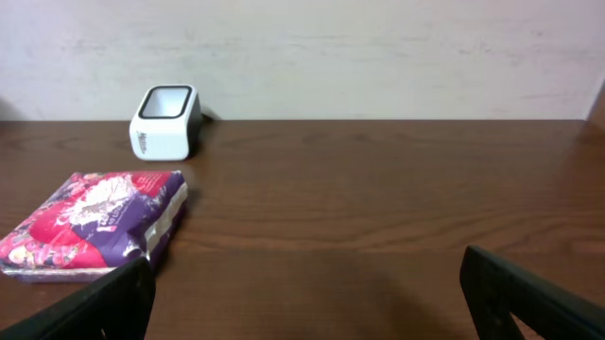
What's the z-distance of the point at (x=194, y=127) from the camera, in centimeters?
About 49.1 cm.
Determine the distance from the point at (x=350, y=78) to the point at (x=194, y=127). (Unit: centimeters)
About 28.6 cm.
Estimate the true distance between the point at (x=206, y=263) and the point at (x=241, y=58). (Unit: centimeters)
About 37.2 cm.
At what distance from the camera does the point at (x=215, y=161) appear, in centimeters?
About 47.8 cm.
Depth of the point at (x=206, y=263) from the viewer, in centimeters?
About 30.7 cm.
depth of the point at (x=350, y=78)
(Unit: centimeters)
About 55.8 cm.
